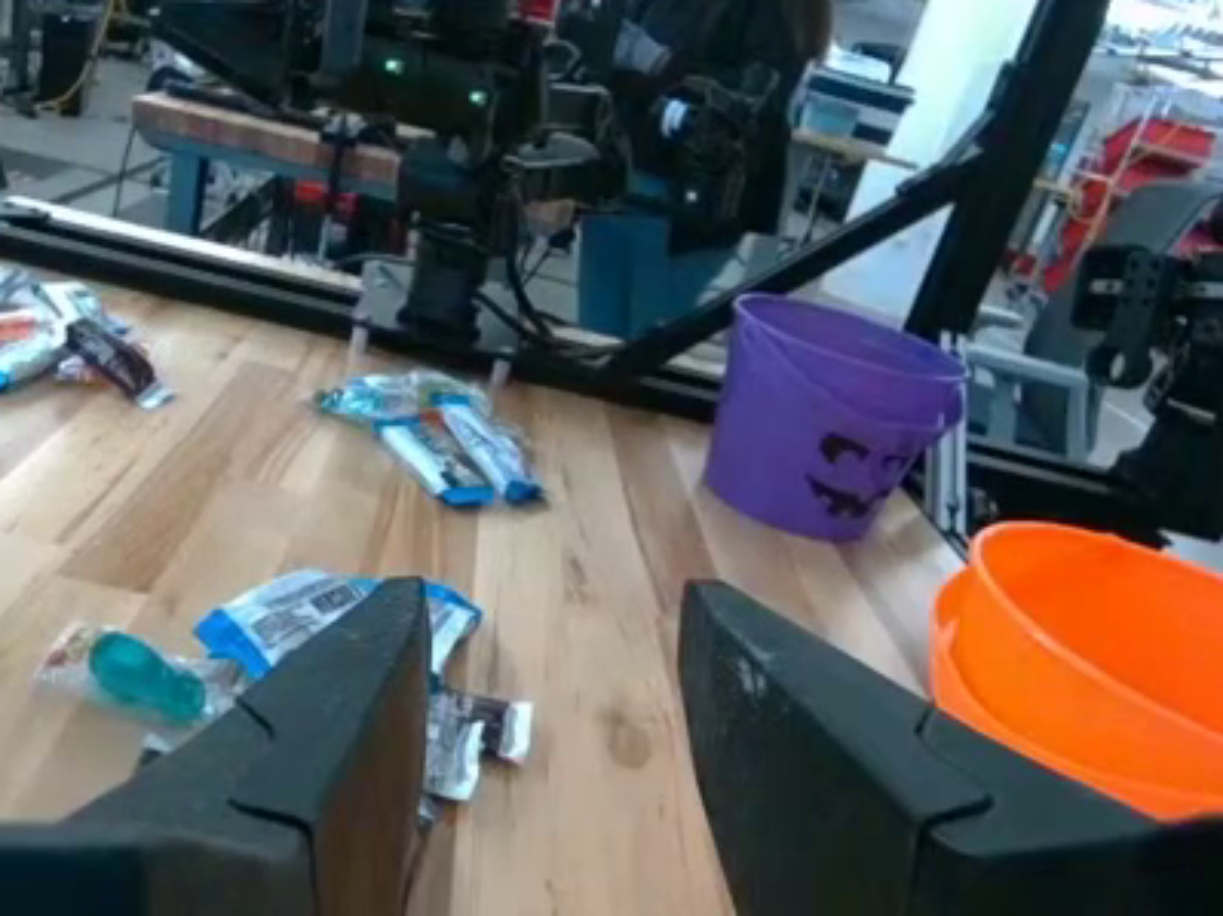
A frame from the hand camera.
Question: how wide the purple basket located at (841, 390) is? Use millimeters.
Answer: ~123mm.

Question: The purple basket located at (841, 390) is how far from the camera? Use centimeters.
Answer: ~57.6cm.

